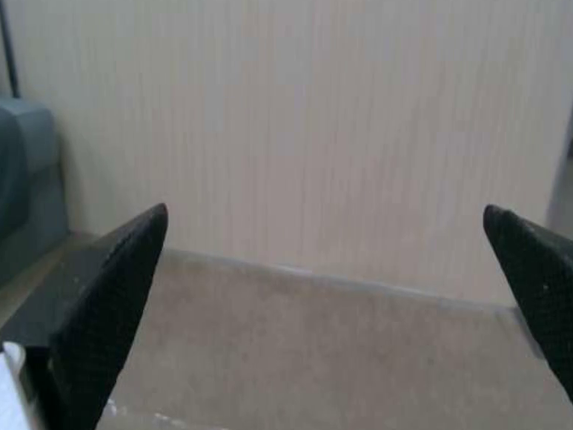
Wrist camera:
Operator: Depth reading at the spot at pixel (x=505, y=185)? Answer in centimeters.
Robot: 79.0
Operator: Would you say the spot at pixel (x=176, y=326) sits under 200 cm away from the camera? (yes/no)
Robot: Yes.
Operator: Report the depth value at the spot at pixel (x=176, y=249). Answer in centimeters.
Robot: 100.4
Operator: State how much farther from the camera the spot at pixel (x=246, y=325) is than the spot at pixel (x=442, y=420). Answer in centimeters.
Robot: 17.1
